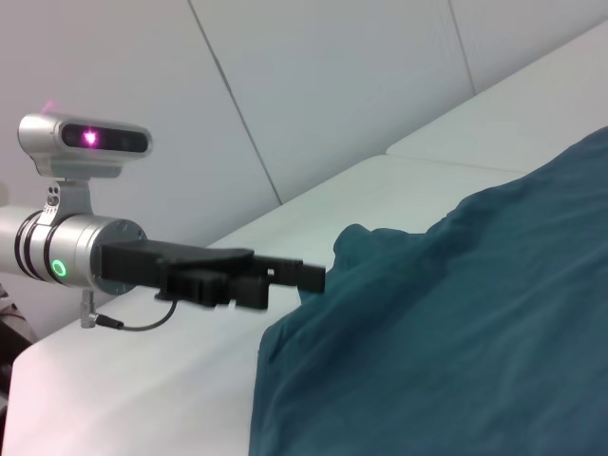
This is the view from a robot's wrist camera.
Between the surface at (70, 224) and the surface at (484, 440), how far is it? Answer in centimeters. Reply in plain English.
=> The surface at (484, 440) and the surface at (70, 224) sit about 32.3 centimeters from each other.
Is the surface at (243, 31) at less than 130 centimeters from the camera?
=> Yep
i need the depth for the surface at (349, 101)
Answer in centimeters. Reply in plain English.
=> In this image, the depth of the surface at (349, 101) is roughly 91.5 centimeters.
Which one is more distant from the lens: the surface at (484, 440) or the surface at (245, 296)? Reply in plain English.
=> In this photo, of the surface at (484, 440) and the surface at (245, 296), the more distant one is the surface at (245, 296).
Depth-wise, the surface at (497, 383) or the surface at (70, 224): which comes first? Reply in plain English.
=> In this photo, of the surface at (497, 383) and the surface at (70, 224), the one closer to the camera is the surface at (497, 383).
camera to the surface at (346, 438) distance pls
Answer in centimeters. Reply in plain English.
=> The surface at (346, 438) is at a depth of 37.1 centimeters.
